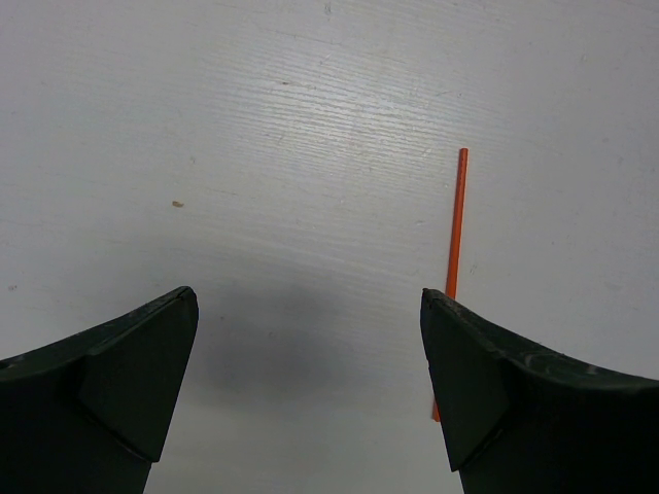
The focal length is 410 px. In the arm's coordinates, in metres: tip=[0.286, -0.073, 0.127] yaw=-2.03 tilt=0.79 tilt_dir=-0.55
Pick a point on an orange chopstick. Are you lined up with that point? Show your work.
Orange chopstick: pixel (454, 256)
Where the gripper would land if lowered vertically: (298, 258)
Gap right in the image ≈ 0.104 m
Gap up in the image ≈ 0.001 m
Image right, in the arm's axes = (cos(yaw), sin(yaw)) = (cos(-2.03), sin(-2.03)) = (-0.443, -0.896)
Image up, in the arm's axes = (-sin(yaw), cos(yaw)) = (0.896, -0.443)
Move = gap right · image right + gap up · image up = 0.104 · (-0.443, -0.896) + 0.001 · (0.896, -0.443) = (-0.045, -0.094) m
Goal = tip + move = (0.286, -0.073) + (-0.045, -0.094) = (0.241, -0.167) m
Length of the move = √((-0.045)² + (-0.094)²) = 0.104 m
Lined up (within 0.02 m)? 0.104 ≥ 0.02, so no
